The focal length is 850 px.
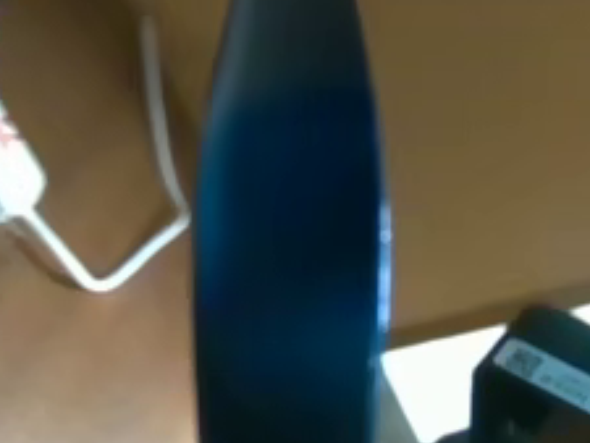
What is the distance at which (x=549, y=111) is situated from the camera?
870 mm

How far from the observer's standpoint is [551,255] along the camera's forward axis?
3.082ft

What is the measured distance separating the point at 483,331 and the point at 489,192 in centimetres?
17.2

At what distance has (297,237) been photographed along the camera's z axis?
5.2cm

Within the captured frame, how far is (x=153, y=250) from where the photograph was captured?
0.749 metres

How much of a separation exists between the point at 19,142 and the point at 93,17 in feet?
0.882

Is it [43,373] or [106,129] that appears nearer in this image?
[43,373]

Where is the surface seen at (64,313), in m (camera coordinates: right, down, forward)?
(-0.165, 0.066, 0.607)

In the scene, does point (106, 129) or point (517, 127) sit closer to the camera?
point (106, 129)

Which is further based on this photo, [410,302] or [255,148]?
[410,302]

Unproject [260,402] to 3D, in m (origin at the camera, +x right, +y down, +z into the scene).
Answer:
(-0.002, 0.012, 0.054)

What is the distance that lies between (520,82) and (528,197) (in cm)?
12.8

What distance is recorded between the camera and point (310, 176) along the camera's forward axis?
53mm

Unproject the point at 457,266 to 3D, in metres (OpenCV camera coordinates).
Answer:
(0.184, 0.052, 0.967)

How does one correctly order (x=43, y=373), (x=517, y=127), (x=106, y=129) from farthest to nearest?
(x=517, y=127)
(x=106, y=129)
(x=43, y=373)

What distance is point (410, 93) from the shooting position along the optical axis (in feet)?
2.921

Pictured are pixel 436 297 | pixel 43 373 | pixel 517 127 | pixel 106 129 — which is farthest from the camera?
pixel 436 297

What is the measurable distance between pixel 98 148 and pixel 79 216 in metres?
0.089

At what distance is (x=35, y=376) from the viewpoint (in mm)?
551

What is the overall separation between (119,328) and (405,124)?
396 mm

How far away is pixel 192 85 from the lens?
935 millimetres

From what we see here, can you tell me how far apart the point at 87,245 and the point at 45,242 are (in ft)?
0.209

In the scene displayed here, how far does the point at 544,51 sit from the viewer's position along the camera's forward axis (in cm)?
84.5
